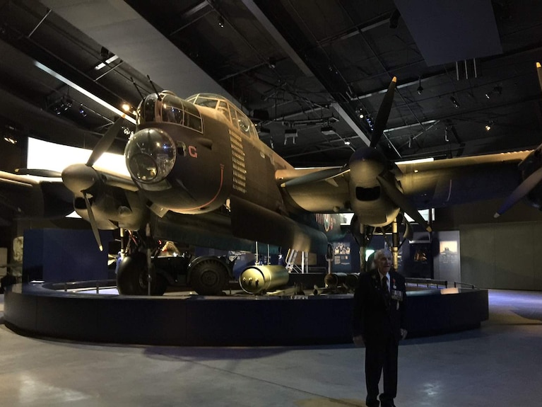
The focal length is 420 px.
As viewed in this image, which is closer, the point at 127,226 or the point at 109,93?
the point at 127,226

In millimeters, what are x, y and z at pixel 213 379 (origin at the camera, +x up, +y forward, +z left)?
(-2403, 5806, 793)

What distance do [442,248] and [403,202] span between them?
65.0ft

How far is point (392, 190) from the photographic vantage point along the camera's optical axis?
8846mm

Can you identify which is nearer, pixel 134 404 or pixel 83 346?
pixel 134 404

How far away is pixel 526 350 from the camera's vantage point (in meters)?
7.78

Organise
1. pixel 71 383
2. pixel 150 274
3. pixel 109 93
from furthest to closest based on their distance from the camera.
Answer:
pixel 109 93 > pixel 150 274 > pixel 71 383

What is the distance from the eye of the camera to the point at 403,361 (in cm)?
688

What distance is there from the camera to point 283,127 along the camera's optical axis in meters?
25.8

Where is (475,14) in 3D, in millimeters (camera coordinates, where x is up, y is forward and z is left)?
(5556, 12278, -6035)

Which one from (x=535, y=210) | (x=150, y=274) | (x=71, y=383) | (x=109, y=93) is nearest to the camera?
(x=71, y=383)

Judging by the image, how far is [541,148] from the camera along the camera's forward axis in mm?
8692

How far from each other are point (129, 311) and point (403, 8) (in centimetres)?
1079

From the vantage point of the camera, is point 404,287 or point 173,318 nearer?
point 404,287

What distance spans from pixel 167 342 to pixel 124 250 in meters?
7.06

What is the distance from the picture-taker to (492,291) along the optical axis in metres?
22.2

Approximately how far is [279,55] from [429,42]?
5.67 meters

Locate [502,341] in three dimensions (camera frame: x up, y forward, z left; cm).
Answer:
(-284, 858, -478)

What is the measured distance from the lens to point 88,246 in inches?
786

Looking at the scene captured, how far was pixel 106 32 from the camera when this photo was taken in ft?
46.3

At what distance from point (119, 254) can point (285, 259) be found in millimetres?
9383

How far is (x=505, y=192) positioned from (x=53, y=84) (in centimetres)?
1896

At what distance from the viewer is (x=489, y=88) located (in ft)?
62.3
